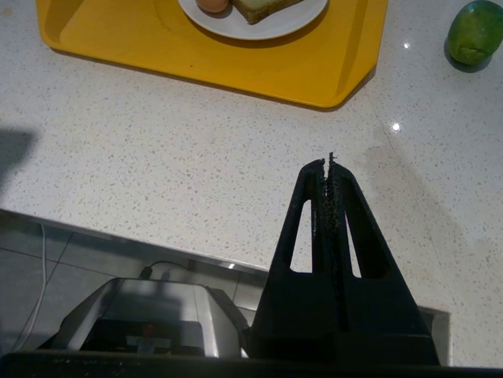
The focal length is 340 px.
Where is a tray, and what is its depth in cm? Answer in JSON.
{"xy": [305, 67], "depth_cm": 41.3}
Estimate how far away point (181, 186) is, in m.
0.348
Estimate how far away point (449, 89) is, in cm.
40.9
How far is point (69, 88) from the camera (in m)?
0.392
